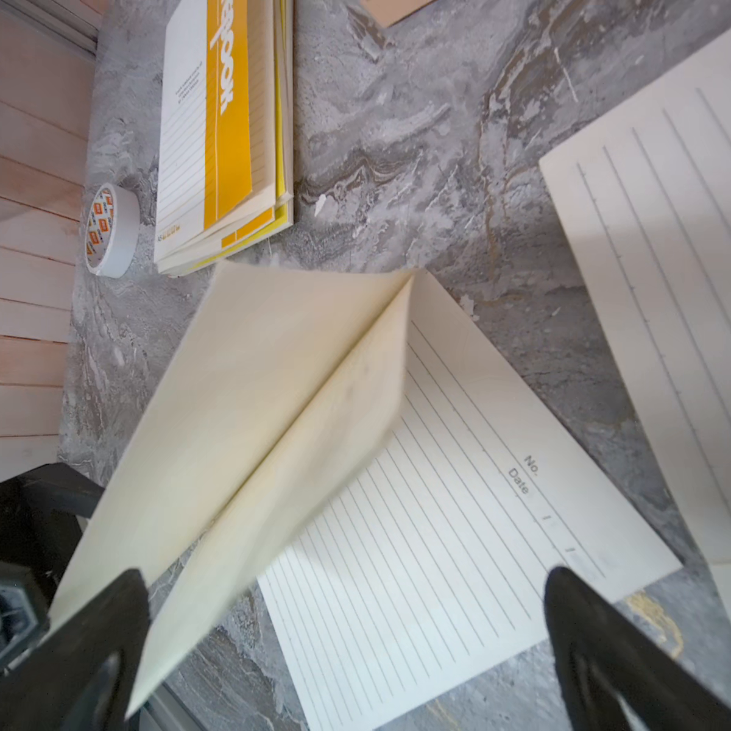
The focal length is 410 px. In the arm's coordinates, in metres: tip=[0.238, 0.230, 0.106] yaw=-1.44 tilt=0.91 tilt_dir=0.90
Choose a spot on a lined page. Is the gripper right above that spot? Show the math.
Lined page: pixel (452, 508)
Where the gripper would land: (509, 523)
Gap right in the image ≈ -0.025 m
Gap up in the image ≈ 0.002 m
Image right, in the arm's axes = (cos(yaw), sin(yaw)) = (cos(-1.44), sin(-1.44)) = (0.130, -0.991)
Image up, in the arm's axes = (-sin(yaw), cos(yaw)) = (0.991, 0.130)
Move = gap right × image right + gap up × image up = -0.025 × (0.130, -0.991) + 0.002 × (0.991, 0.130) = (-0.001, 0.025) m
Goal = tip + move = (0.238, 0.230) + (-0.001, 0.025) = (0.237, 0.255) m
Length of the move = √((-0.001)² + 0.025²) = 0.025 m
Lined up (within 0.02 m)? 0.025 ≥ 0.02, so no
